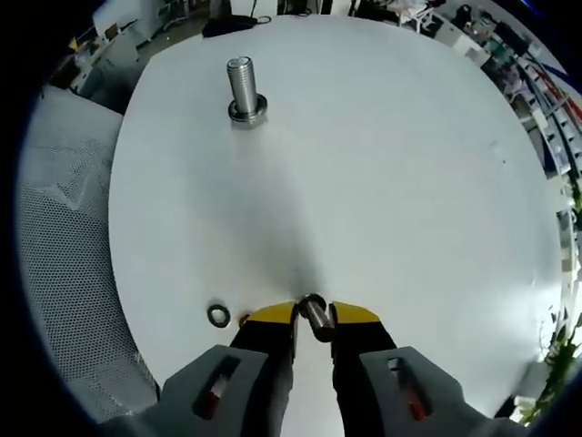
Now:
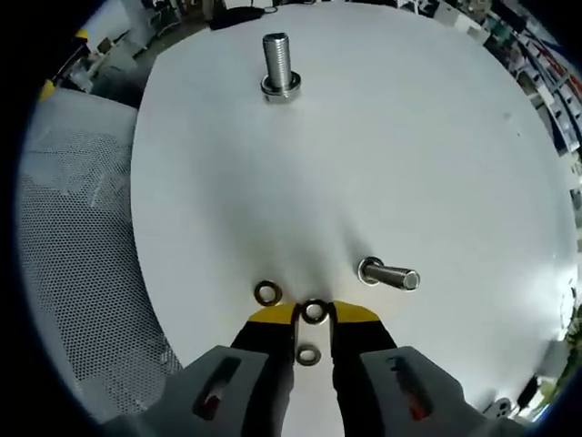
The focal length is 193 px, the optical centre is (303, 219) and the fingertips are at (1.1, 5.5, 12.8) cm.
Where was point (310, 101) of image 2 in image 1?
[276, 126]
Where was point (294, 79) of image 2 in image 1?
[260, 104]
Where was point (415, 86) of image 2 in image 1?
[394, 111]
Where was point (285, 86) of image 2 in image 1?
[251, 112]
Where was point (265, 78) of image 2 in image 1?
[231, 102]
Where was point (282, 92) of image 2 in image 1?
[247, 118]
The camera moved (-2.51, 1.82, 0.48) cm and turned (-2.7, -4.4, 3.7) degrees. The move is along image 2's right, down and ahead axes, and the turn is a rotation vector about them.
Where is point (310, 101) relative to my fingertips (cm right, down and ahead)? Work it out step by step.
In image 1: (276, 126)
Lens distortion: too large to triangulate
Depth by eye ≈ 15.2 cm
Right of the camera ≈ 0.7 cm
Down from the camera ≈ -10.7 cm
Offset = (right, down, depth) − fingertips = (0.7, -10.7, 15.2) − (1.1, 5.5, 12.8) = (-0.4, -16.2, 2.4) cm
If I closed now, would that point be between the fingertips? no
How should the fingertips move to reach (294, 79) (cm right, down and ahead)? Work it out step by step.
In image 1: (260, 104)
Lens distortion: too large to triangulate
Depth by eye ≈ 13.9 cm
Right of the camera ≈ -0.8 cm
Down from the camera ≈ -12.5 cm
Offset = (right, down, depth) − fingertips = (-0.8, -12.5, 13.9) − (1.1, 5.5, 12.8) = (-1.9, -18.0, 1.1) cm
If I closed now, would that point be between the fingertips? no
